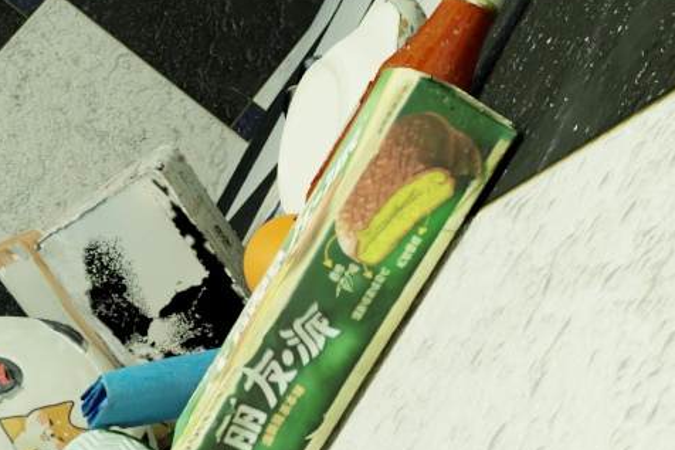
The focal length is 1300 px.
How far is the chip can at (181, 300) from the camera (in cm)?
127.6
